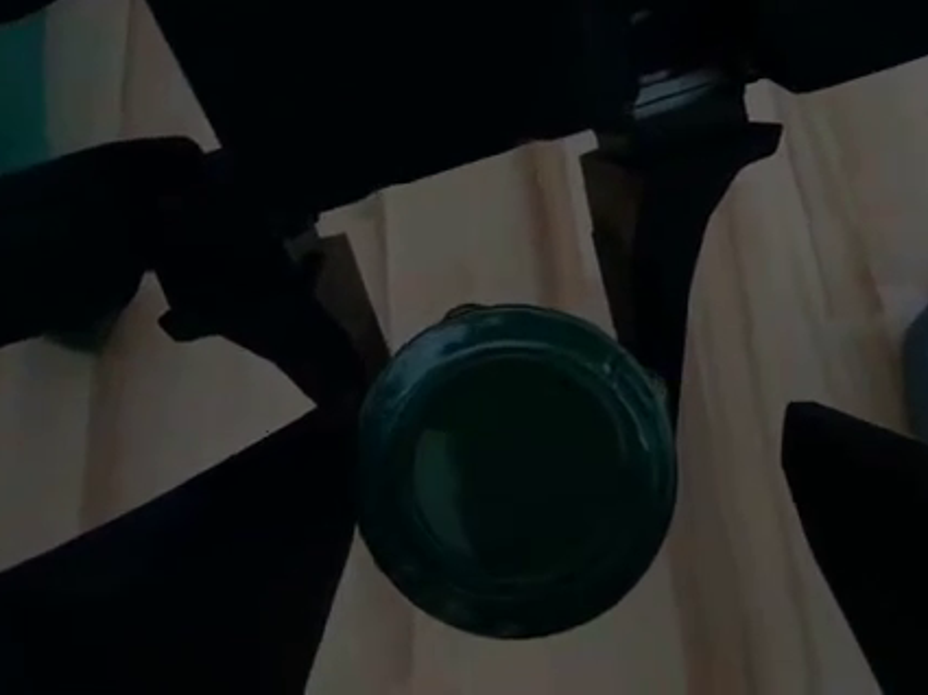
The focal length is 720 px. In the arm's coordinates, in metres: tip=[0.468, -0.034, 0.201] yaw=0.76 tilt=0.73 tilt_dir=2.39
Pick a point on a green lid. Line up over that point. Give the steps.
Green lid: pixel (520, 468)
Going straight down, the gripper lands at: (587, 428)
Error right in the image: about -0.010 m
Error up in the image: about -0.007 m
Image right, in the arm's axes = (cos(yaw), sin(yaw)) = (cos(0.76), sin(0.76)) = (0.725, 0.689)
Image up, in the arm's axes = (-sin(yaw), cos(yaw)) = (-0.689, 0.725)
Move = error right * image right + error up * image up = -0.010 * (0.725, 0.689) + (-0.007) * (-0.689, 0.725) = (-0.002, -0.012) m
Goal = tip + move = (0.468, -0.034) + (-0.002, -0.012) = (0.466, -0.046) m
Length of the move = sqrt((-0.002)^2 + (-0.012)^2) = 0.012 m
Lined up to begin with (within 0.02 m)? 0.012 < 0.02, so yes
